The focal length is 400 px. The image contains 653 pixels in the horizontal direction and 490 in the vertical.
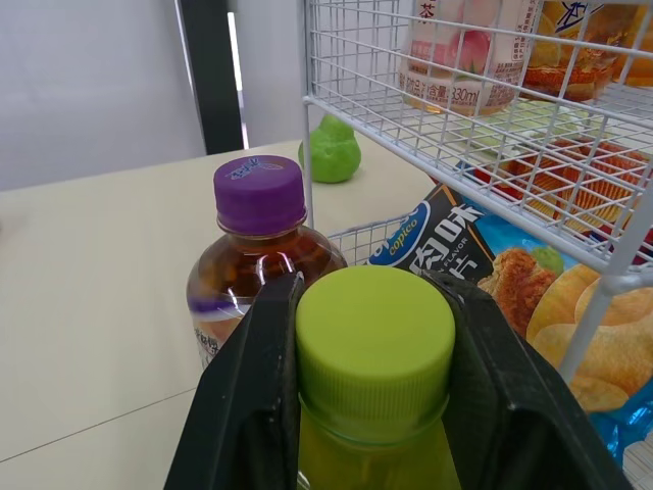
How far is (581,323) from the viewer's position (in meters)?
0.10

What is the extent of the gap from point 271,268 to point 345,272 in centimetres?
5.4

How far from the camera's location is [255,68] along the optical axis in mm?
691

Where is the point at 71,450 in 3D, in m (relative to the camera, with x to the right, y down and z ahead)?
(-0.139, 0.112, 0.216)

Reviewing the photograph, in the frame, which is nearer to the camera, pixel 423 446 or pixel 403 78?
pixel 423 446

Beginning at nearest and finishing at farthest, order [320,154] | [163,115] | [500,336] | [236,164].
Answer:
[500,336], [236,164], [320,154], [163,115]

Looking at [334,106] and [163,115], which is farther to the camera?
[163,115]

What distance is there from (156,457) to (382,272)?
19.4 cm

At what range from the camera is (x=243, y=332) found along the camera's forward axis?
7.1 centimetres

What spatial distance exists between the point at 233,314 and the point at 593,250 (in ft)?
0.34

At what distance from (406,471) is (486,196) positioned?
83 millimetres

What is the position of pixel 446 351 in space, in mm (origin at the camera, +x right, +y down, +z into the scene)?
(20, 18, 69)

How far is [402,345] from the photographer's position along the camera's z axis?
7.0cm

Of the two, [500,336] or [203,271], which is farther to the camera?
[203,271]

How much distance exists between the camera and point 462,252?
0.20 m

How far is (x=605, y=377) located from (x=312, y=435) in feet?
0.43

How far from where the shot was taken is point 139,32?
595 millimetres

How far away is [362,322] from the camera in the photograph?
7.4 cm

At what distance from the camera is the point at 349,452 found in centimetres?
7.6

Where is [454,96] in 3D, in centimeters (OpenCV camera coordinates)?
(5.9, -7.0, 18.7)

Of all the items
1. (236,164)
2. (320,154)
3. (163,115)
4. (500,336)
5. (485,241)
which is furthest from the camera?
(163,115)

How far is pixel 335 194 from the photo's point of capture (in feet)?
1.52

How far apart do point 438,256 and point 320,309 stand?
14.3 centimetres
